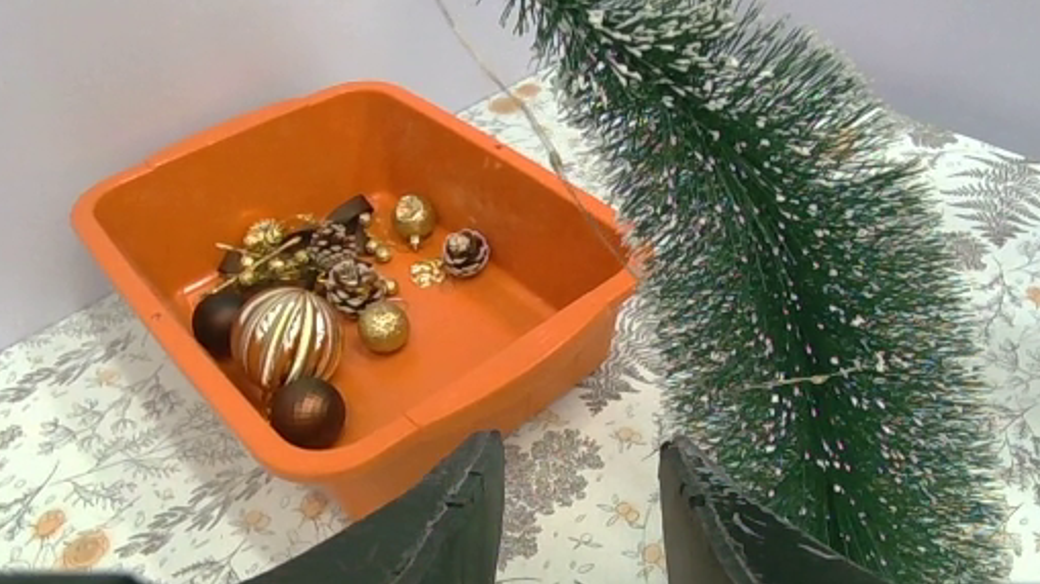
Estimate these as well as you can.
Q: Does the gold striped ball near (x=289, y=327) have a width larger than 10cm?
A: nope
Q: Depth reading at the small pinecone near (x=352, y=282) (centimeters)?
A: 61.1cm
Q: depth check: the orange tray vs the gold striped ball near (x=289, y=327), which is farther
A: the orange tray
